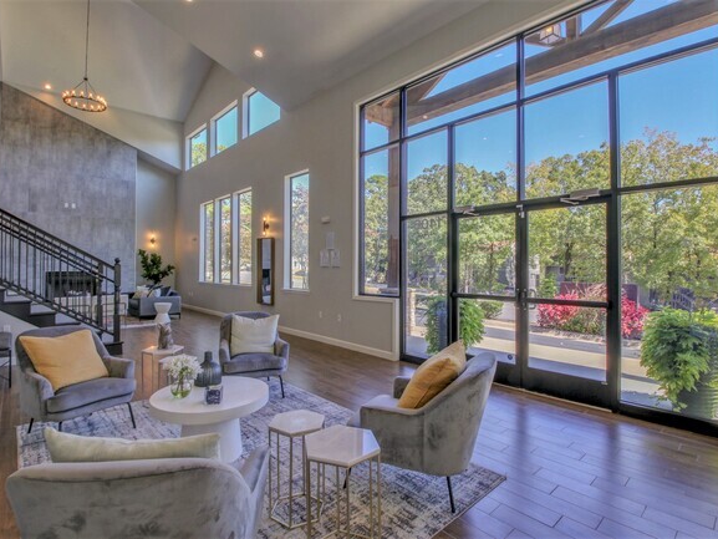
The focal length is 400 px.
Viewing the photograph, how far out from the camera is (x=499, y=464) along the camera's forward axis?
2.87m

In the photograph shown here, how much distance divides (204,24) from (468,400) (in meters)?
7.10

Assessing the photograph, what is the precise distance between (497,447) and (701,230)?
259cm

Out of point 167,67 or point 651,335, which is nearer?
point 651,335

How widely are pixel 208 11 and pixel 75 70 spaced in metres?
6.57

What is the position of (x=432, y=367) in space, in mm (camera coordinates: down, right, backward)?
(604, 451, -2463)

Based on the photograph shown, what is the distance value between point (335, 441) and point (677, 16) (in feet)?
15.3

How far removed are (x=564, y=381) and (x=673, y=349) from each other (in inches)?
42.1

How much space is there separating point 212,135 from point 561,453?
37.6 feet

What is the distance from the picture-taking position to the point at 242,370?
13.7ft

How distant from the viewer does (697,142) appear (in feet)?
11.6

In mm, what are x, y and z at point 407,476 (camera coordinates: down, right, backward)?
(1390, 326, -2696)

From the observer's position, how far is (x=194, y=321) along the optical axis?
31.8 feet

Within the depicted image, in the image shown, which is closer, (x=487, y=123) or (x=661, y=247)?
(x=661, y=247)

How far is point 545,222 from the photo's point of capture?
4.52 m

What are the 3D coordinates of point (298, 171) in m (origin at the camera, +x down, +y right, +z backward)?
(-1.97, -1.22, -8.01)

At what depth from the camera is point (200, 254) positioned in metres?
12.2

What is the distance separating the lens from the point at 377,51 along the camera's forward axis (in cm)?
610

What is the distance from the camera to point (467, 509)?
2341mm

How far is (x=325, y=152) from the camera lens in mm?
7276

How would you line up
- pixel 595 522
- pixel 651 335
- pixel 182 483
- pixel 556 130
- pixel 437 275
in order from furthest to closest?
pixel 437 275
pixel 556 130
pixel 651 335
pixel 595 522
pixel 182 483

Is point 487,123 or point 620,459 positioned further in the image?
point 487,123

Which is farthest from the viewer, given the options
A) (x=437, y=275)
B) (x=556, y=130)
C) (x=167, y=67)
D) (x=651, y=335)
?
(x=167, y=67)
